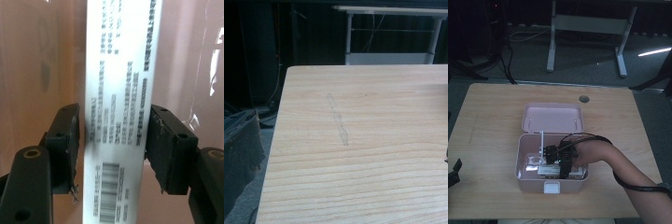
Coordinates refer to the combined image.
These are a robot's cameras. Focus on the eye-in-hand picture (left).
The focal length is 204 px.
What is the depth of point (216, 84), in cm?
17.0
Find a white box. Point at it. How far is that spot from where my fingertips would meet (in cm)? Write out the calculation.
Where the fingertips would meet: at (108, 123), depth ~ 11.2 cm
White box: at (121, 112), depth ~ 7.8 cm
Forward = object depth - fingertip depth = 7.8 - 11.2 = -3.4 cm
Right of the fingertips ~ 0.3 cm
Down from the fingertips ~ -0.6 cm
Total distance = sqrt(forward**2 + right**2 + down**2) = sqrt((-3.4)**2 + 0.3**2 + (-0.6)**2) = 3.5 cm
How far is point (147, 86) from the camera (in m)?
0.075
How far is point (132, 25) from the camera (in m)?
0.070
